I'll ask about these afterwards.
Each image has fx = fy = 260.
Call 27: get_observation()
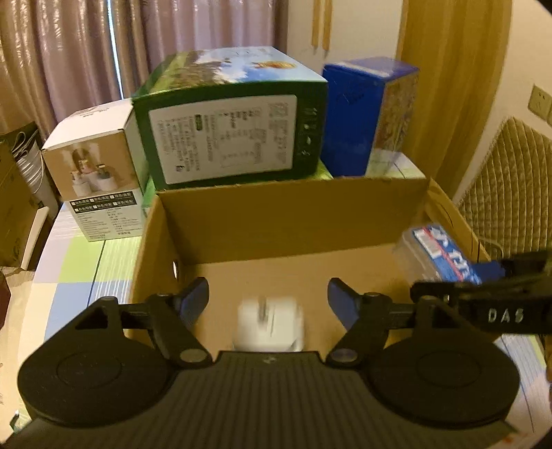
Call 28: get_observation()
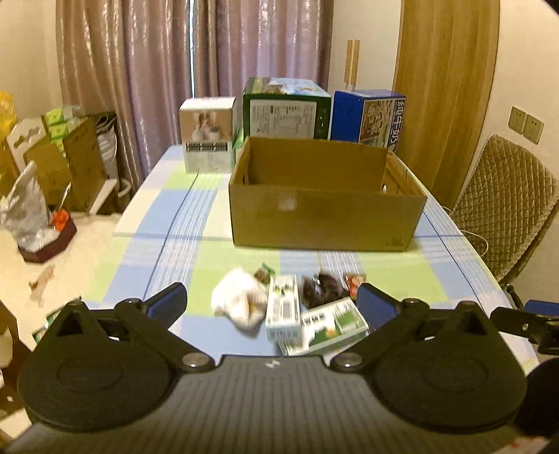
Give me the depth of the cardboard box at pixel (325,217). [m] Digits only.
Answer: 0.423
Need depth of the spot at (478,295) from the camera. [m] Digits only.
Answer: 0.373
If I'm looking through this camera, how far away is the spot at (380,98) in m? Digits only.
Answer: 0.604
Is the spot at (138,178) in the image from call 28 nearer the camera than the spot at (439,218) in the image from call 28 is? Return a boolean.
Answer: False
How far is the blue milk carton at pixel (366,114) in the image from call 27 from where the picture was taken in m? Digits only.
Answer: 0.305
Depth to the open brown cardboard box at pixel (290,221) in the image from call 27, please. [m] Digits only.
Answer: 0.301
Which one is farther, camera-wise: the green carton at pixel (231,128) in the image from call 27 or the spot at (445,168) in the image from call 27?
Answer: spot at (445,168) in the image from call 27
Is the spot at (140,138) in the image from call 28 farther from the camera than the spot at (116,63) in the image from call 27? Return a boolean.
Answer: True
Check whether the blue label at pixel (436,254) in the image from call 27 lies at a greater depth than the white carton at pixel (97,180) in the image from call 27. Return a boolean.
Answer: False
